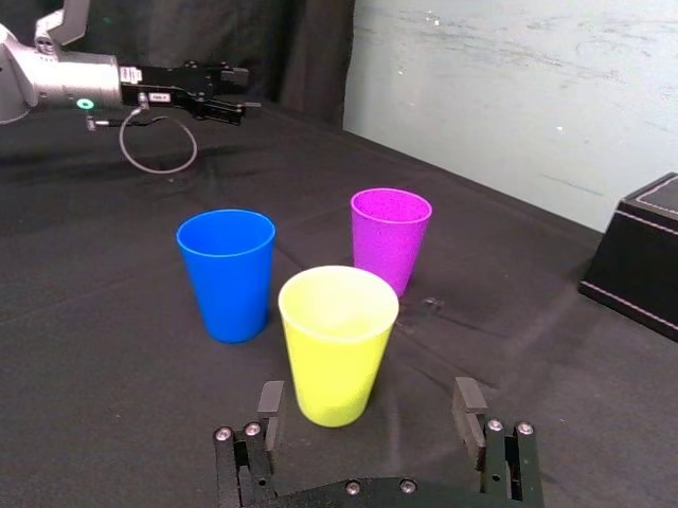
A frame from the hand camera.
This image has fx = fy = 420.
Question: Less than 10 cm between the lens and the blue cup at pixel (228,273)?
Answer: no

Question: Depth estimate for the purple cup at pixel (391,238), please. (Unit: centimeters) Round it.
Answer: 31 cm

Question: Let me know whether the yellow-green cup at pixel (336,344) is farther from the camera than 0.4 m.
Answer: no

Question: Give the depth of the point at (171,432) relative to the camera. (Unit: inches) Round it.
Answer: 9 in

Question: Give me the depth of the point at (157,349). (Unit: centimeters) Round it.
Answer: 29 cm

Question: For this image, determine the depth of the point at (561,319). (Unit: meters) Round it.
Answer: 0.35 m

